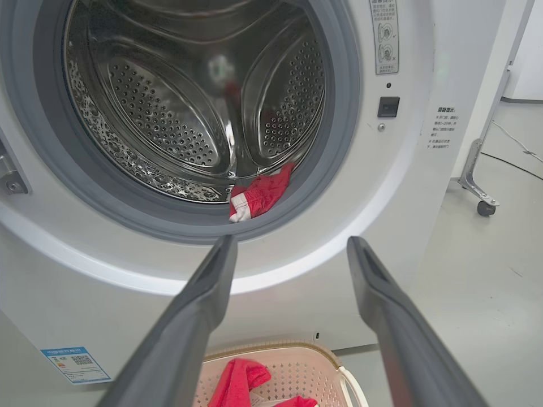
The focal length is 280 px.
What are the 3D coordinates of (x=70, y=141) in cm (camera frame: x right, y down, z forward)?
(-20.7, -6.5, 30.3)

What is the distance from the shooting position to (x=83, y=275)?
13.60 inches

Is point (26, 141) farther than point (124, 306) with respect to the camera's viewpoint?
No

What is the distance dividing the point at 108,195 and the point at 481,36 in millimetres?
403

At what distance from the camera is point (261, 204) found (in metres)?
0.351

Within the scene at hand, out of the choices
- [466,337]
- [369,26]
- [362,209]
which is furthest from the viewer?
[466,337]

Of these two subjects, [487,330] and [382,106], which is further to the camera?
[487,330]

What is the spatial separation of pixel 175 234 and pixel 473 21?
0.374 metres

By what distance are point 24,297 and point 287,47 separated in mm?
581

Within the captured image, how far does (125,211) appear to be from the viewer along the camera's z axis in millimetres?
333

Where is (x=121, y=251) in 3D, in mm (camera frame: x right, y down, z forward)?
(-183, 59, 354)

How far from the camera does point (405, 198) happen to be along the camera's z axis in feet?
1.093

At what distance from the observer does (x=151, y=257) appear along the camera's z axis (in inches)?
14.28

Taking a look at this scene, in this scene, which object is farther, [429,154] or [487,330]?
[487,330]

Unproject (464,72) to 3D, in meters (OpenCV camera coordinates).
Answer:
(0.185, -0.128, 0.251)

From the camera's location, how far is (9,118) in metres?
0.270

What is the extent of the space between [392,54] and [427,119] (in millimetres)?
74

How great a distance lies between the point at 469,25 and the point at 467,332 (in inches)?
24.83

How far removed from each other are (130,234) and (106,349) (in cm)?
20.6

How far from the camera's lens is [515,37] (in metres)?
0.754

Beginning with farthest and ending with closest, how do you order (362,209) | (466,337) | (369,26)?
1. (466,337)
2. (362,209)
3. (369,26)

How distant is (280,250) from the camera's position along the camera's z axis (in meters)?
0.376

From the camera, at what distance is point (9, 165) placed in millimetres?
288
